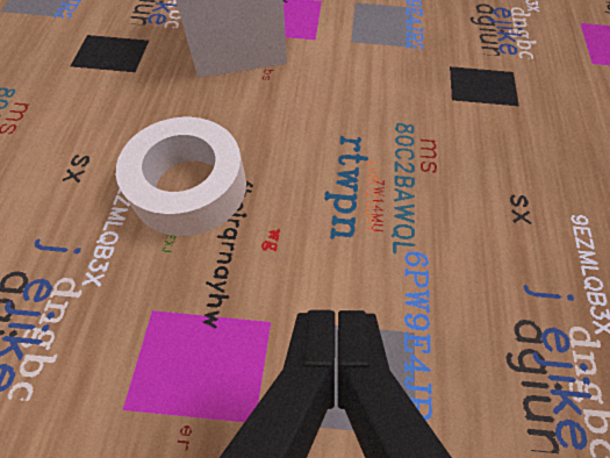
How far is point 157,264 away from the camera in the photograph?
0.19m

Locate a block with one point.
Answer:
[231,15]

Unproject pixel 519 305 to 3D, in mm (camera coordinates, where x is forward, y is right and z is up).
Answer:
(179, 92, -33)

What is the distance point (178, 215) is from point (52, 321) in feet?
0.21

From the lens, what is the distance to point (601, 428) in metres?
0.15

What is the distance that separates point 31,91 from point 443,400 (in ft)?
0.85

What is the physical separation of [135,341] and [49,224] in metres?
0.07

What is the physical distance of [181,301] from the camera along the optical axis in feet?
0.60

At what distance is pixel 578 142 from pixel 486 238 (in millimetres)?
84

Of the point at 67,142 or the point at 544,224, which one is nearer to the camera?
the point at 544,224

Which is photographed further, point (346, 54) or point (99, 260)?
point (346, 54)

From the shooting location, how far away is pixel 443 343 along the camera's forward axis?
0.562 ft

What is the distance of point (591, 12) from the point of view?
278 mm

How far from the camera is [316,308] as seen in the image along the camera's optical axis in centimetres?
18.0

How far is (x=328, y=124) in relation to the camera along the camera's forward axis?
231 mm

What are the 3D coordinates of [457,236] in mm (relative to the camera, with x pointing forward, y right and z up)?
(196, 71, -4)

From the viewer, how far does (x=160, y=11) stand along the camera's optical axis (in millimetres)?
280
